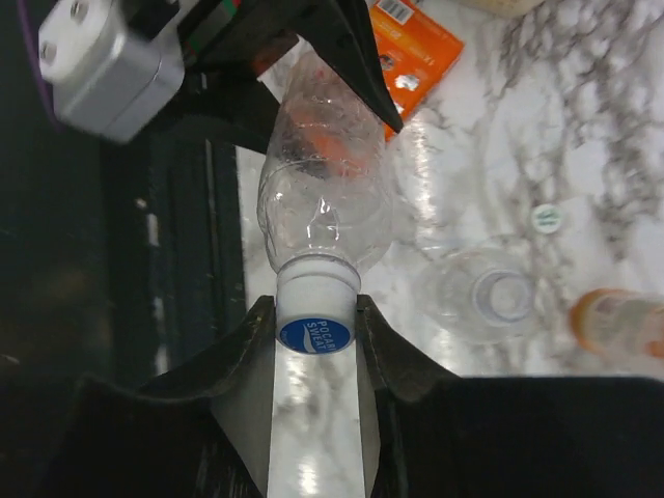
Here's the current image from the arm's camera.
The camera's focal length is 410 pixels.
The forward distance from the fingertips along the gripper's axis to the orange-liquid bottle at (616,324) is 0.08 m.
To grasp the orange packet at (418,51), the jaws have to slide right.
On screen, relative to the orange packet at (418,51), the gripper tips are lower.
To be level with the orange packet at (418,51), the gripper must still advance 0.33 m.
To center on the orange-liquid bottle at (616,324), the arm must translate right.
